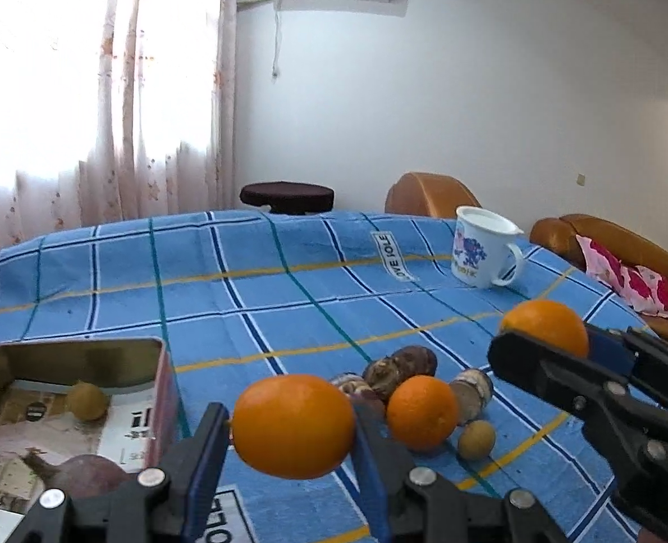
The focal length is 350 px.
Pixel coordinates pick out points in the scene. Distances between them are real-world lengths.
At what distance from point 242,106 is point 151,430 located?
8.733ft

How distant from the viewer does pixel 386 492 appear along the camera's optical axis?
0.07 m

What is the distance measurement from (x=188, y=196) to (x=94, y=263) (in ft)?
5.85

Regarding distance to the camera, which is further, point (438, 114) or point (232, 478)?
point (438, 114)

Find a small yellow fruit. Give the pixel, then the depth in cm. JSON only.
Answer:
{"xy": [476, 440], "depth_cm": 18.0}

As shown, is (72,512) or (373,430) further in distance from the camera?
(373,430)

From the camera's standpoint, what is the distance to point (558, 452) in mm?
186

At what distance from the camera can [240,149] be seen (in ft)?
8.06

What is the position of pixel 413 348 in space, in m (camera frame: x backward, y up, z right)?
(-0.245, -0.055, 0.060)

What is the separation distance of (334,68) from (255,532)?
266.7 cm

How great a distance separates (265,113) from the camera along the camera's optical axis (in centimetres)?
237.4

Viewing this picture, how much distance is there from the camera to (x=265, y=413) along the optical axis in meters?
0.09

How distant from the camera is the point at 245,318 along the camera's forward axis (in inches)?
12.30

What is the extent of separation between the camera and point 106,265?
13.41 inches

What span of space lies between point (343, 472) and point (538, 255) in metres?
0.50

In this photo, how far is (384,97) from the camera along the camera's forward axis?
228.3cm

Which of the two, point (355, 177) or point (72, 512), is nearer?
point (72, 512)

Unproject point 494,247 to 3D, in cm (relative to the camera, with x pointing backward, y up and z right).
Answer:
(-44.0, 3.9, 22.4)

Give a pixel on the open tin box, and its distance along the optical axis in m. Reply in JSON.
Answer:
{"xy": [72, 346], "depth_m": 0.176}

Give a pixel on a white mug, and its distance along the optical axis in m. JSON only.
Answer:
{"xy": [485, 253], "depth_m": 0.448}

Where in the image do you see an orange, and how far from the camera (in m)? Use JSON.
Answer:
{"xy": [291, 436], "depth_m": 0.087}
